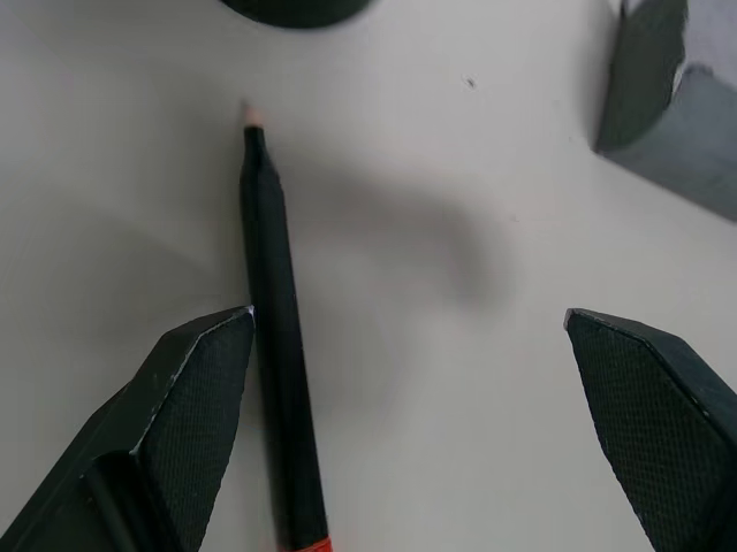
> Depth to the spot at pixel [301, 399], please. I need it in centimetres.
10.7 centimetres
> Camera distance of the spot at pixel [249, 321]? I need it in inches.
3.9 inches
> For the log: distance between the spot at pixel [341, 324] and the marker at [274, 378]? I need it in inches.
0.9 inches
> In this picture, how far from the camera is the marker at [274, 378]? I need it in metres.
0.105 metres
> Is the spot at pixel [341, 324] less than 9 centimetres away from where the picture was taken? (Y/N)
N
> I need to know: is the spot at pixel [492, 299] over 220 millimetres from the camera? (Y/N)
N
